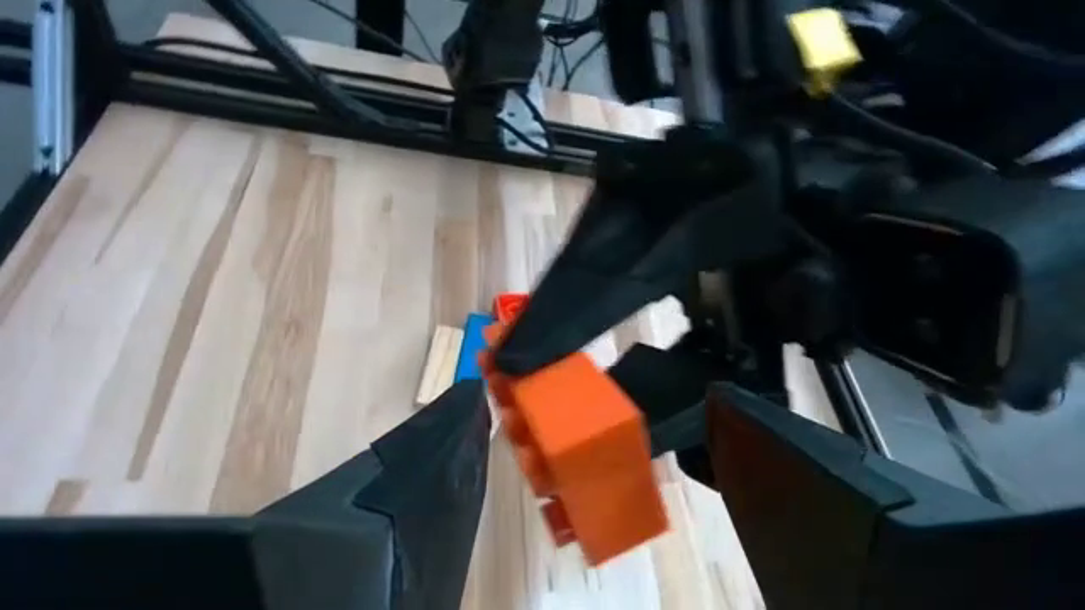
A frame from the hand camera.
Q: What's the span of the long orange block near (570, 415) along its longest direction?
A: 4.1 centimetres
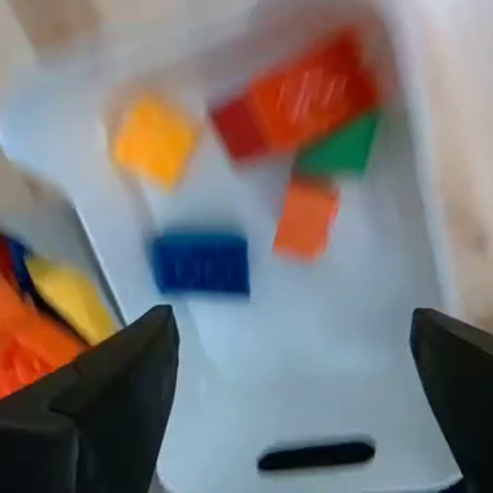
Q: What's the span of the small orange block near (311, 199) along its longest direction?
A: 3.5 centimetres
